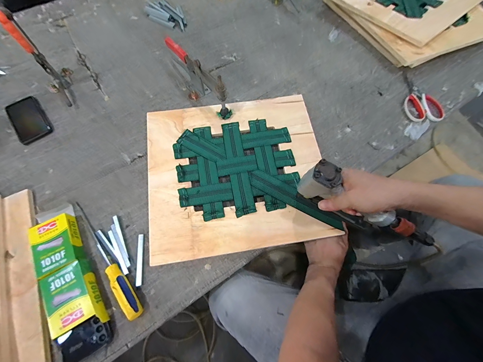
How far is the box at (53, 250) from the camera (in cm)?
45.1
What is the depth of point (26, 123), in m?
0.599
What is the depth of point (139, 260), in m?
0.451
